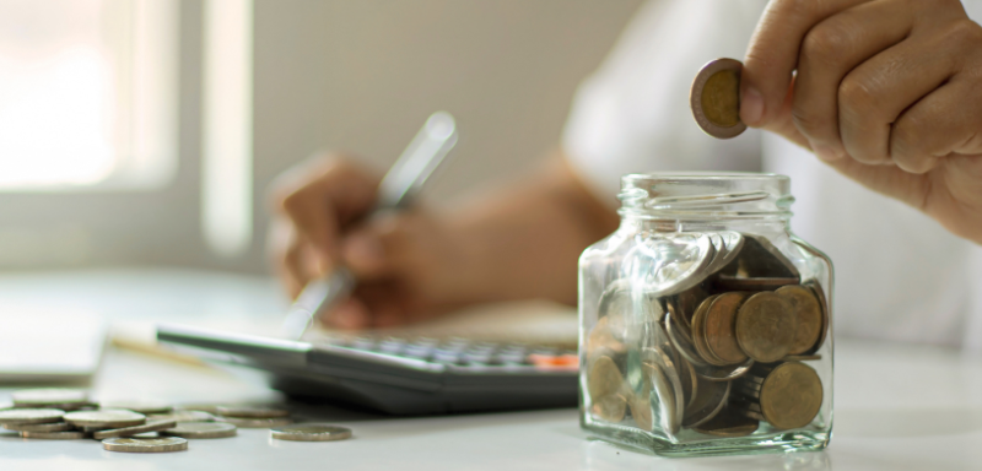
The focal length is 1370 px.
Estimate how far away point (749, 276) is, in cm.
41.2
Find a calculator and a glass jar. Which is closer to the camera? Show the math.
Calculator: pixel (397, 368), depth ≈ 48.1 cm
Glass jar: pixel (705, 320), depth ≈ 40.4 cm
Depths: 40.4 < 48.1
Answer: glass jar
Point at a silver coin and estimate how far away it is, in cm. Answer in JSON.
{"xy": [145, 444], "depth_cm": 42.8}
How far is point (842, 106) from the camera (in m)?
0.445
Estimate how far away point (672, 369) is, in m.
0.408
